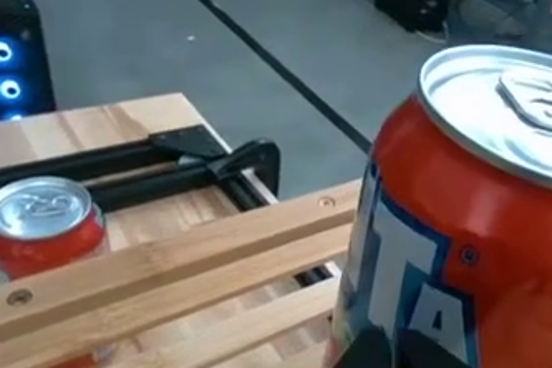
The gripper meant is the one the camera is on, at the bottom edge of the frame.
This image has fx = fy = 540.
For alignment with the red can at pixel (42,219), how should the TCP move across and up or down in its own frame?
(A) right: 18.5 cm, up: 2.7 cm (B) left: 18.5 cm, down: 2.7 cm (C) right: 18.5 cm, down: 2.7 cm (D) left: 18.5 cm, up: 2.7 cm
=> B
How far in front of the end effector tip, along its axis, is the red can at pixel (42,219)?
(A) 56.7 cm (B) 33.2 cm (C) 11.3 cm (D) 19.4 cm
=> D
